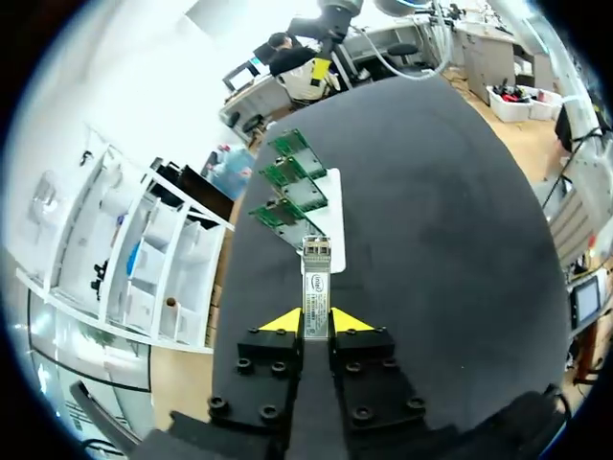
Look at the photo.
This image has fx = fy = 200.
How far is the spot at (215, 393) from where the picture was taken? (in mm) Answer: about 310 mm
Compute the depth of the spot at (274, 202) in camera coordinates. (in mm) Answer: about 228 mm
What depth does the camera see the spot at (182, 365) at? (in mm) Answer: about 1377 mm
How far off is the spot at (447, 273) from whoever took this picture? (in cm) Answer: about 23.3 cm
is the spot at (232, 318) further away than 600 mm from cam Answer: no
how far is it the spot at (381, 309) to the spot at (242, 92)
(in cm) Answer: about 291.3 cm
